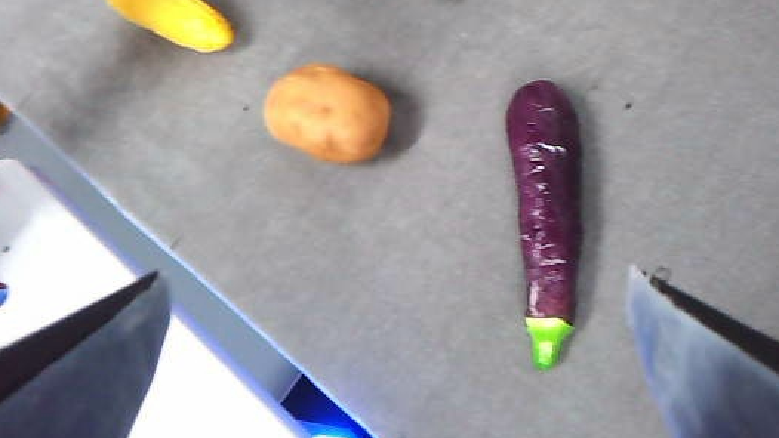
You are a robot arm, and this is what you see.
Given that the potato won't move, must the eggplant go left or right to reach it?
left
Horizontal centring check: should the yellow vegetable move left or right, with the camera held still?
right
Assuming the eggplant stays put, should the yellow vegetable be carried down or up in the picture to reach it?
down
